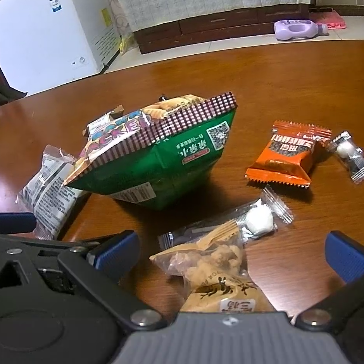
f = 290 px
z offset the point at (61, 69) from the point at (296, 280) = 1.756 meters
the point at (171, 110) range from camera = 0.196 meters
camera-nearest of the point at (300, 213) and the tan biscuit packet at (216, 270) = the tan biscuit packet at (216, 270)
sensor-to-point at (72, 5) distance = 1.552 meters
the point at (191, 3) depth estimate = 1.676 meters
